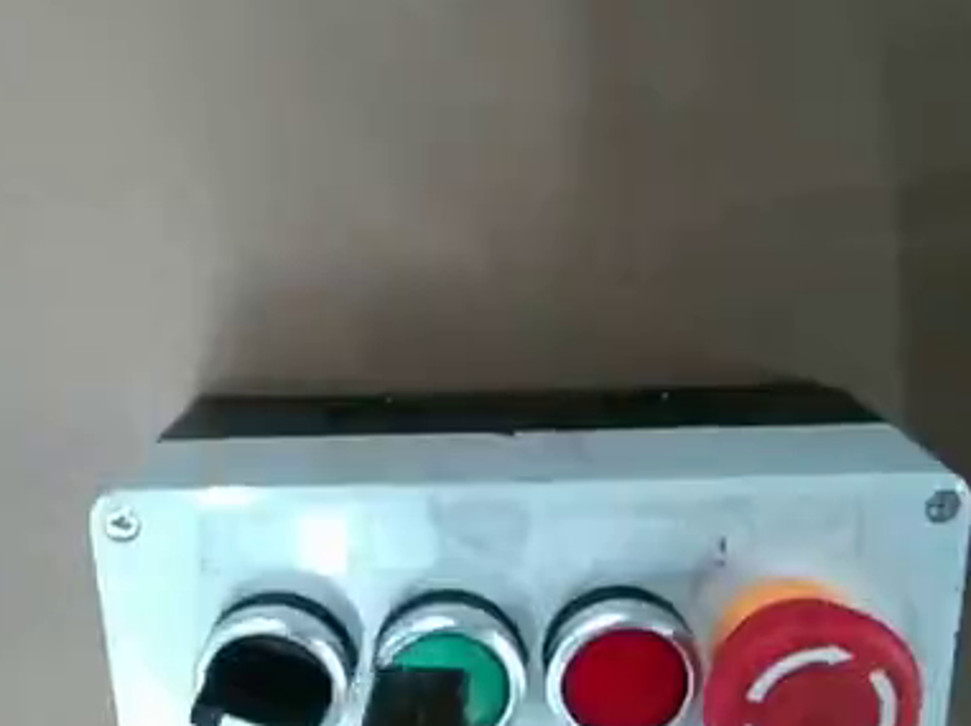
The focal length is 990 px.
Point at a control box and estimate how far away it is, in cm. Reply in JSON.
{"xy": [686, 592], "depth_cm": 19.0}
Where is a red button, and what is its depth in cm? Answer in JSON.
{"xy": [811, 711], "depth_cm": 17.5}
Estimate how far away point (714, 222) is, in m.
0.239
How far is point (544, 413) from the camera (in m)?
0.231
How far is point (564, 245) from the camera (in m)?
0.240
